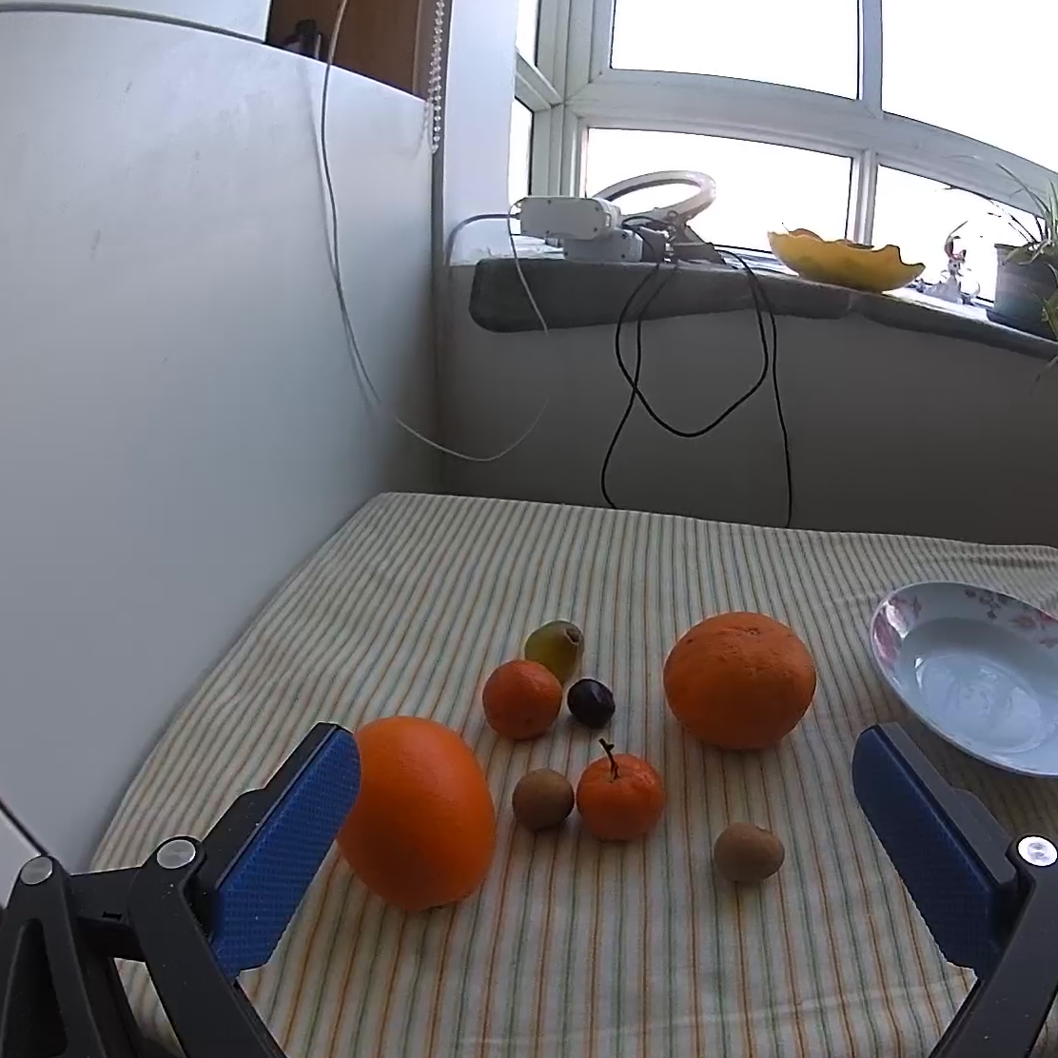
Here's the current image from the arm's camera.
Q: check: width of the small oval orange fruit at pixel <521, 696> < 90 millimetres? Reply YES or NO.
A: YES
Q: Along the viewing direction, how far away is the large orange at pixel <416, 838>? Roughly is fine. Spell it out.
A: one hundred seventy-six millimetres
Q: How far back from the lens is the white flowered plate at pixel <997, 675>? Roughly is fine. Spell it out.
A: three hundred fifteen millimetres
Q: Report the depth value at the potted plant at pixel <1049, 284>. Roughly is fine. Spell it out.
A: four hundred eighty-eight millimetres
